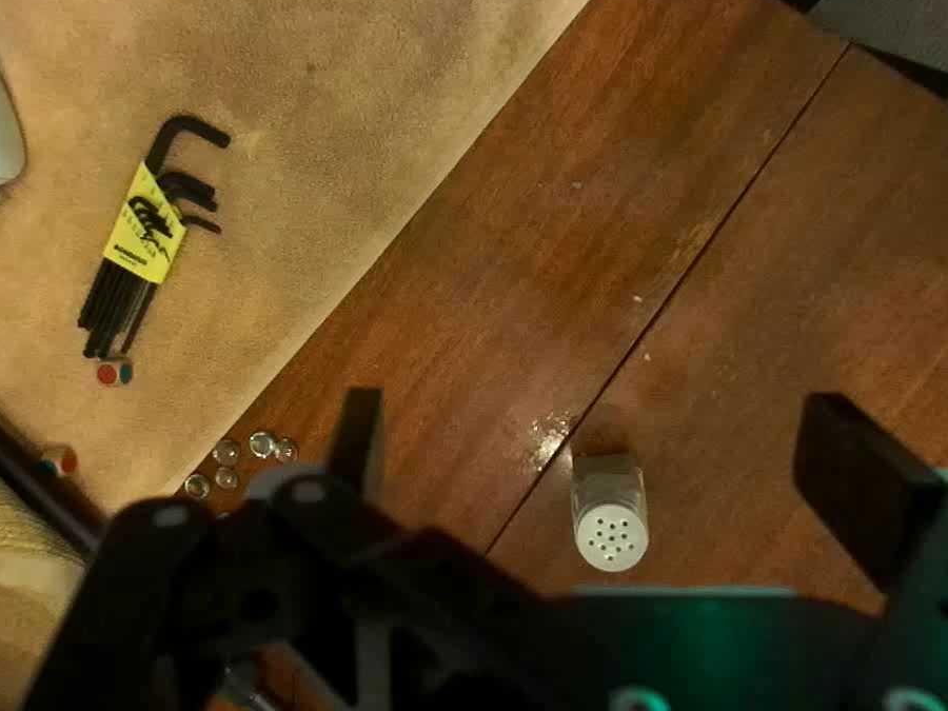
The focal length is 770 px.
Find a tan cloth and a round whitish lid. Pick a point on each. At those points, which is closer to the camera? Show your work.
Tan cloth: at (353, 56), depth ~ 53.0 cm
Round whitish lid: at (610, 535), depth ~ 44.0 cm
Depths: 44.0 < 53.0
Answer: round whitish lid
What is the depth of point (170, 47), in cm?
55.3
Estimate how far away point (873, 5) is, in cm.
110.4
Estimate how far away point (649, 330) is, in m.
0.524
